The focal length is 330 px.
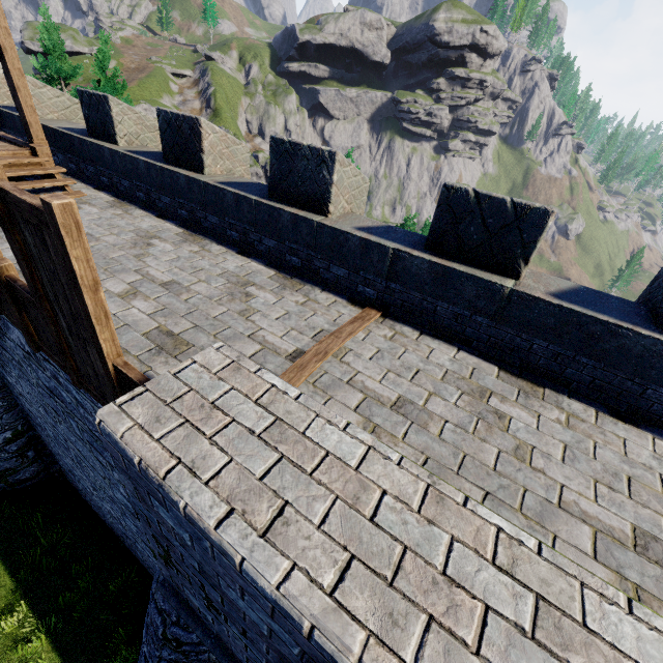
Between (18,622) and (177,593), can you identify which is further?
(18,622)

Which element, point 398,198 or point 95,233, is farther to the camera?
point 398,198

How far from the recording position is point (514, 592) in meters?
1.49

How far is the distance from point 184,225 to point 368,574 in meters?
7.36

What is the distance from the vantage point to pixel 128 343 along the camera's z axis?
3.93 meters

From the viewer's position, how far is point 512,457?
334 centimetres

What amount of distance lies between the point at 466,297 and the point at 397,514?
11.3ft

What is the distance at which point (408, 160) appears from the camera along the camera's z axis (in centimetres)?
7725

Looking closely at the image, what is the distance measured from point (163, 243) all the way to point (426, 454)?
5.85m

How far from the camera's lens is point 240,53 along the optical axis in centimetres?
7206

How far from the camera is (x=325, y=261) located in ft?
18.0

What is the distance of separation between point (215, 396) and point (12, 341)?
513 cm

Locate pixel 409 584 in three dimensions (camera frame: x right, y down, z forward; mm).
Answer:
(344, 1116, 1460)

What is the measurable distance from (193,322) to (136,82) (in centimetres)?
6990

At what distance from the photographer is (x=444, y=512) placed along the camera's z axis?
174 cm

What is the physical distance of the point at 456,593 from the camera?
4.78 ft

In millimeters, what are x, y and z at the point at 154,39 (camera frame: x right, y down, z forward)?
(-39761, -65647, 74625)

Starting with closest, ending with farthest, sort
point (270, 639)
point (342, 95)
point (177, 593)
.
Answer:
point (270, 639) → point (177, 593) → point (342, 95)

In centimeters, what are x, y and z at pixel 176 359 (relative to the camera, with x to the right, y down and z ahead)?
(-179, 33, 384)

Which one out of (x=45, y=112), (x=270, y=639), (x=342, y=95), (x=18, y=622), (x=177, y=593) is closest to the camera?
(x=270, y=639)

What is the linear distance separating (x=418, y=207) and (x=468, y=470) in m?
83.2

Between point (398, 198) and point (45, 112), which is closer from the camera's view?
point (45, 112)

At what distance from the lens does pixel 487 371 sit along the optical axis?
4.40 m
